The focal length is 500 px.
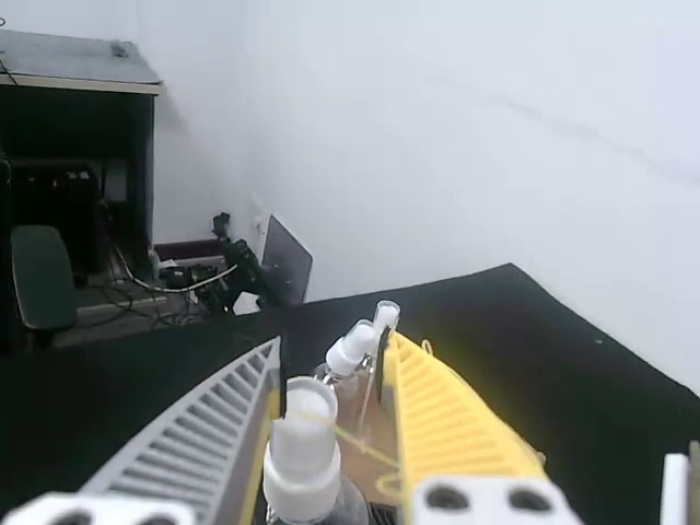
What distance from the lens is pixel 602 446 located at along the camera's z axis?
0.529 meters

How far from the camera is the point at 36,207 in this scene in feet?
6.566

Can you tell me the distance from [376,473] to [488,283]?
1.475 feet

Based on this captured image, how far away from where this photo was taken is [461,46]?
3.040 feet

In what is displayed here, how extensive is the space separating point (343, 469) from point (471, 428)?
1.200ft

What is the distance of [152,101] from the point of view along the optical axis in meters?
1.937

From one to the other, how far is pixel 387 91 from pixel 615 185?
0.580 metres

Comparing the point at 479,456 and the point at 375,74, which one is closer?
the point at 479,456

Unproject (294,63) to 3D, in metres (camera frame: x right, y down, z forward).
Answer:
(-0.131, -0.577, 1.501)

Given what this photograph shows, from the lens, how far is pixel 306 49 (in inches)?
56.49

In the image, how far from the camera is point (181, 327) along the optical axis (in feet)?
1.809

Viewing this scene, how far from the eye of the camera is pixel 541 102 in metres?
0.784

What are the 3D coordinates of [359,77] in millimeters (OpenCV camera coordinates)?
(51, -439, 1225)

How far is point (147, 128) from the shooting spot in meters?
2.002

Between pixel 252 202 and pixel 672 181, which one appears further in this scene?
pixel 252 202

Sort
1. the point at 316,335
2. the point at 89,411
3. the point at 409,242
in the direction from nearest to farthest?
1. the point at 89,411
2. the point at 316,335
3. the point at 409,242

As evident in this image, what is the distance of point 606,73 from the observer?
2.274 feet

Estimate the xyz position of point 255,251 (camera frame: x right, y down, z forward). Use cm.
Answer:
(-33.8, -2.0, 202.0)

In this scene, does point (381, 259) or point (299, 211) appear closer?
point (381, 259)

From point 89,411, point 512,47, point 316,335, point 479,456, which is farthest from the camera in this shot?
point 512,47

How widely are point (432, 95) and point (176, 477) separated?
1.014 metres

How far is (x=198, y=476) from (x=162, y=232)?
2288 millimetres

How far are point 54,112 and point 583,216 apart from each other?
1.868m
